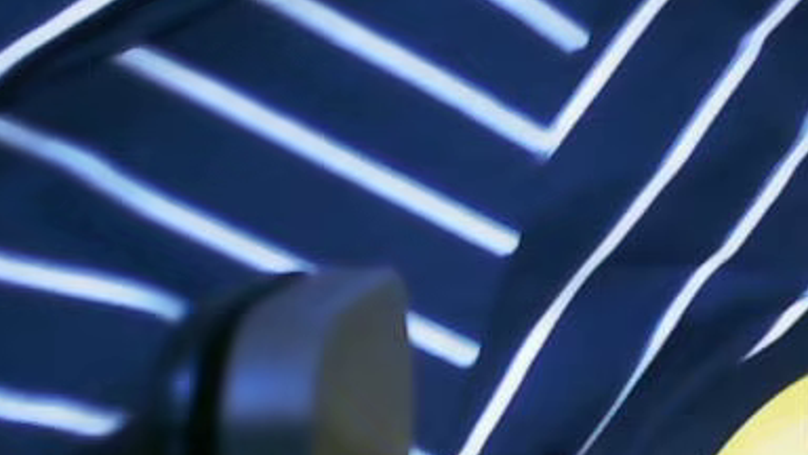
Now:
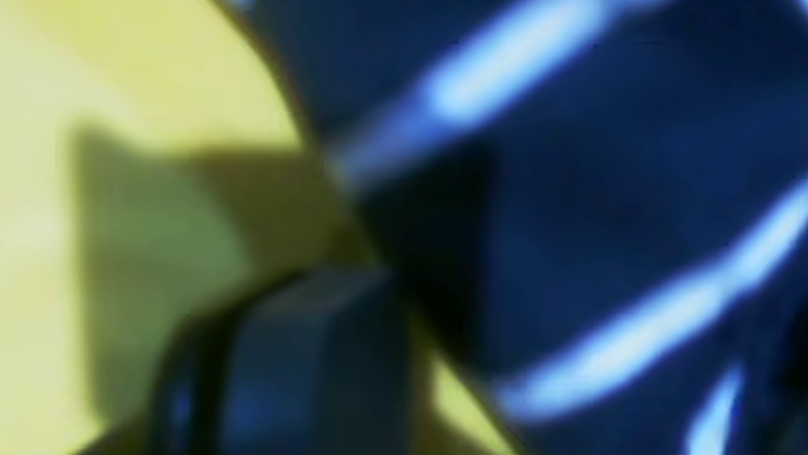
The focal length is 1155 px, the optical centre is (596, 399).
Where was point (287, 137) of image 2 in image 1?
out of view
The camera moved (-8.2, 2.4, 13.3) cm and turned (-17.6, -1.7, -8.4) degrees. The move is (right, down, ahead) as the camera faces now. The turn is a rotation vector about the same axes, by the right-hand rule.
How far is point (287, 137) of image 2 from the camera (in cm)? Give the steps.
Match in image 1: out of view, so can't triangulate
Depth by eye ≈ 12.8 cm
